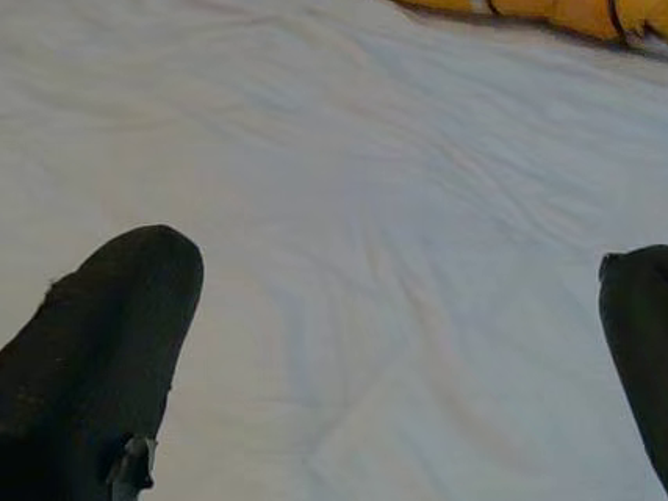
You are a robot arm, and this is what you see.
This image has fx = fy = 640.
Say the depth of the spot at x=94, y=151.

42.4 centimeters.

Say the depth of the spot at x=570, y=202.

38.9 centimeters.

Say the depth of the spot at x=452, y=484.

25.8 centimeters.

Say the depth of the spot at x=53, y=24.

56.4 centimeters.

